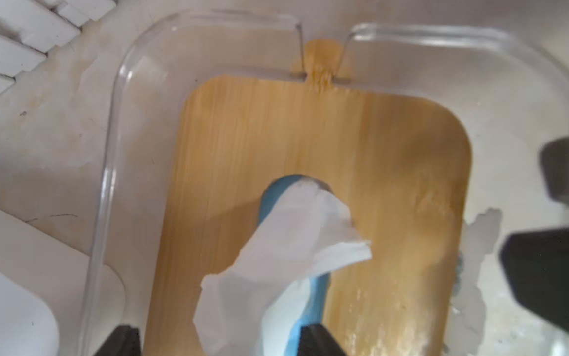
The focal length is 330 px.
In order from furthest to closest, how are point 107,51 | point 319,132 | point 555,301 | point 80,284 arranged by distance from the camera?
point 107,51 → point 80,284 → point 319,132 → point 555,301

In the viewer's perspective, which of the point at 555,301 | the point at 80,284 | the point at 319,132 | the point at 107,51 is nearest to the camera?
the point at 555,301

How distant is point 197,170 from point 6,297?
0.644 feet

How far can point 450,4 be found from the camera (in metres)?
0.189

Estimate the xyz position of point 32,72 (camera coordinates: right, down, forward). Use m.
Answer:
(-0.181, -0.071, 0.204)

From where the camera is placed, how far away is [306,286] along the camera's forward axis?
4.48 inches

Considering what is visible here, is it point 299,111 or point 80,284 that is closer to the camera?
point 299,111

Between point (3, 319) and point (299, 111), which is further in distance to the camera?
point (3, 319)

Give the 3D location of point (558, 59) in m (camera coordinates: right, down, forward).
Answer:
(0.127, -0.054, 0.187)

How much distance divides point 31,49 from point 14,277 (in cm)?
14.1

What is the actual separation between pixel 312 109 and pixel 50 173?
0.189 metres

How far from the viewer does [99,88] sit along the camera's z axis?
0.201 m

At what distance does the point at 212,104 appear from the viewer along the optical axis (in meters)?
0.134

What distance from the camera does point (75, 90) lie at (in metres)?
0.202

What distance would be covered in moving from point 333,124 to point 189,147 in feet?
0.191

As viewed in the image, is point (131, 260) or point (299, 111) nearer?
point (299, 111)

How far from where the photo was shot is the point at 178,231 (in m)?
0.135

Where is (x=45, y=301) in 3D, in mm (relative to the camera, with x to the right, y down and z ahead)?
(-115, 56, 143)

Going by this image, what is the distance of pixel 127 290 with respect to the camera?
0.665 ft

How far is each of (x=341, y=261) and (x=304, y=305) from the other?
0.73 inches

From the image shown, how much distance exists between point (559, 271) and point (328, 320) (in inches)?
2.97

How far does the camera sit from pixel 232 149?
135mm

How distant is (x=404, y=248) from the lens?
0.132 m
